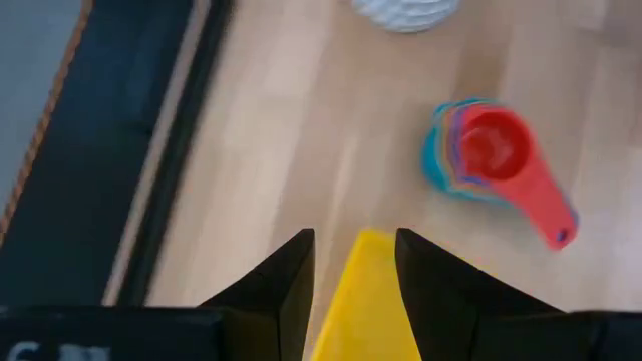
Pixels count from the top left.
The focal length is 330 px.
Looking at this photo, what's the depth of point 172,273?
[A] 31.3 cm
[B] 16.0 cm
A
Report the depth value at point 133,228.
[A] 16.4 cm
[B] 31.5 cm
B
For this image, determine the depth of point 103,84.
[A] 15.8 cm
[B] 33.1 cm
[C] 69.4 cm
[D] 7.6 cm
B
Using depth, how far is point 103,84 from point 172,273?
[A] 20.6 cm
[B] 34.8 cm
A
